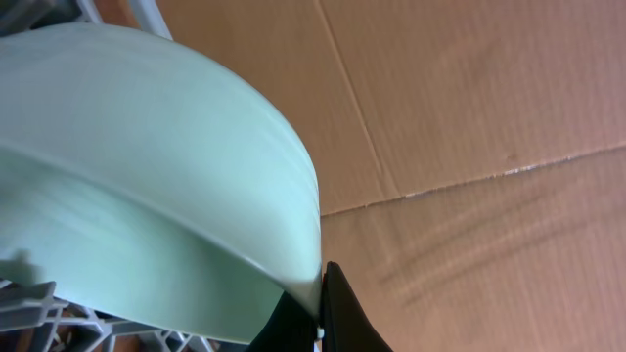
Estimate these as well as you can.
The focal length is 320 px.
the point at 329,290 or the point at 459,232 nearer to camera
A) the point at 329,290 B) the point at 459,232
A
Estimate the camera's range to the point at 405,247.
A) 54.7 centimeters B) 14.5 centimeters C) 28.2 centimeters D) 106.2 centimeters
C
Measure the straight-line distance from the point at 459,232 to the point at 329,290.
A) 11.1 centimeters B) 22.2 centimeters
B
